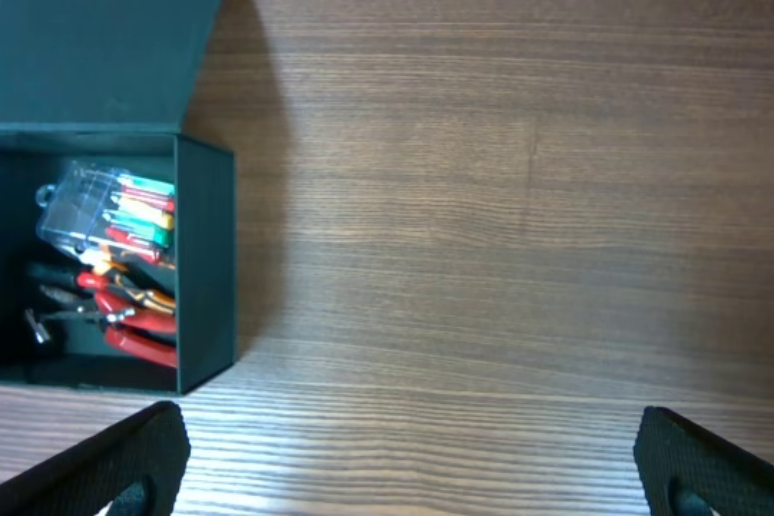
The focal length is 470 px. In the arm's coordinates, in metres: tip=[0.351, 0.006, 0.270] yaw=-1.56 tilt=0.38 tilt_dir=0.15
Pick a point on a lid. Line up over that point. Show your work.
Lid: at (78, 65)
Where the gripper would land: (433, 282)
Error right in the image ≈ -0.256 m
Error up in the image ≈ 0.158 m
Image right, in the arm's axes = (cos(yaw), sin(yaw)) = (cos(-1.56), sin(-1.56)) = (0.011, -1.000)
Image up, in the arm's axes = (-sin(yaw), cos(yaw)) = (1.000, 0.011)
Move = error right × image right + error up × image up = -0.256 × (0.011, -1.000) + 0.158 × (1.000, 0.011) = (0.155, 0.258) m
Target = tip + move = (0.351, 0.006) + (0.155, 0.258) = (0.506, 0.264) m
Length of the move = √(0.155² + 0.258²) = 0.301 m
Lined up before moving (within 0.02 m)? 0.301 ≥ 0.02, so no
